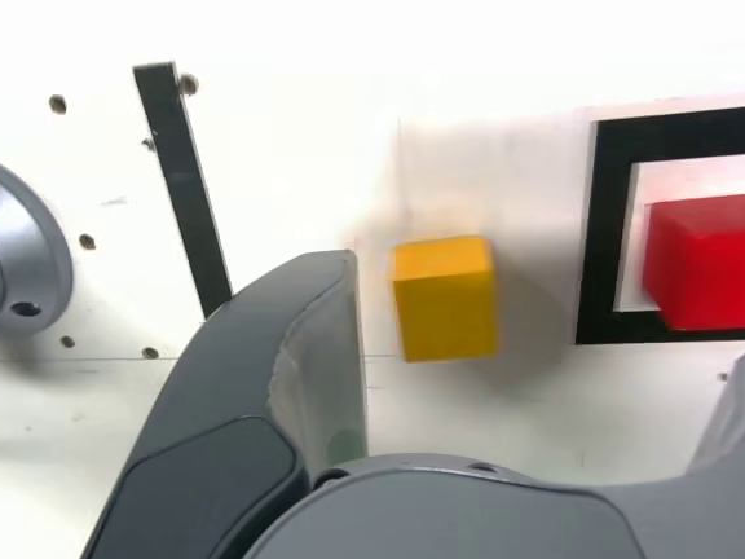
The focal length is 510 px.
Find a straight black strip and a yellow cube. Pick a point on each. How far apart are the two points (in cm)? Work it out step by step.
Straight black strip: at (183, 186), depth ≈ 23.9 cm
Yellow cube: at (446, 299), depth ≈ 20.4 cm
Offset in the image plane ≈ 13.0 cm
Depth offset = 23.9 − 20.4 = 3.5 cm
Straight-line distance = √(offset in the image plane² + depth offset²) = √(13.0² + 3.5²) = 13.5 cm
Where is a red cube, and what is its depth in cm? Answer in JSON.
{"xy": [710, 260], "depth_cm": 18.0}
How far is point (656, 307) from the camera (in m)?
0.236
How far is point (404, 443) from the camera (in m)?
0.295
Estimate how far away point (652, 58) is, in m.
0.189
